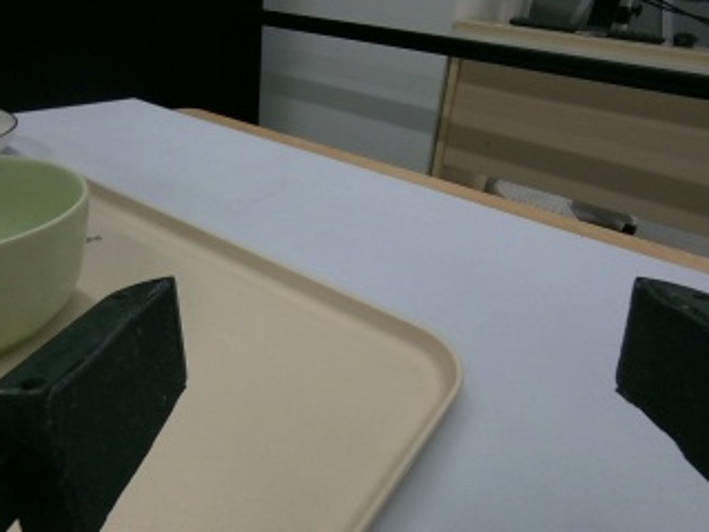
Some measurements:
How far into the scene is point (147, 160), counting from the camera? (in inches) About 18.1 inches from the camera.
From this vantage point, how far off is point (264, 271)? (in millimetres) About 290 millimetres from the camera.
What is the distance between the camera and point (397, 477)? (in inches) About 6.6 inches.
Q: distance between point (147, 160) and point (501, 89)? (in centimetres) Best guess: 112.9 centimetres.
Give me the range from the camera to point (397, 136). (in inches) Roughly 60.0 inches.
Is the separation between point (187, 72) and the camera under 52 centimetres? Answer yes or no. No
